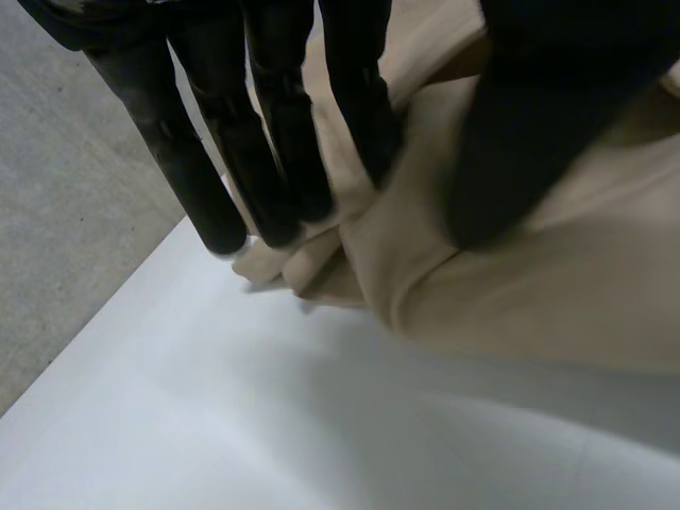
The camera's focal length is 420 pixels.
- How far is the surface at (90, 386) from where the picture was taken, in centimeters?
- 36.0cm.
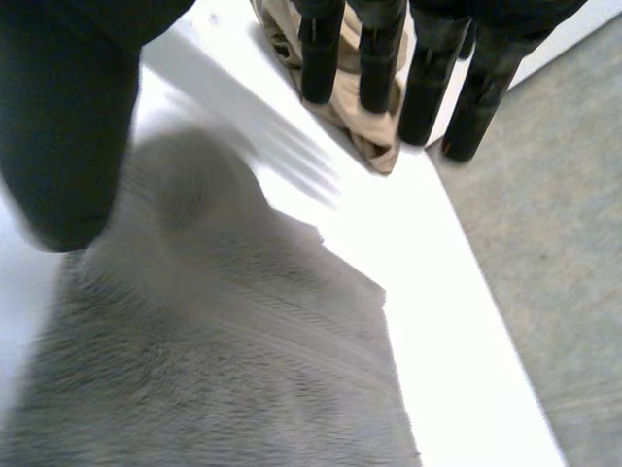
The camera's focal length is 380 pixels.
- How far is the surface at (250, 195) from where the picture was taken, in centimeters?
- 27.3cm.
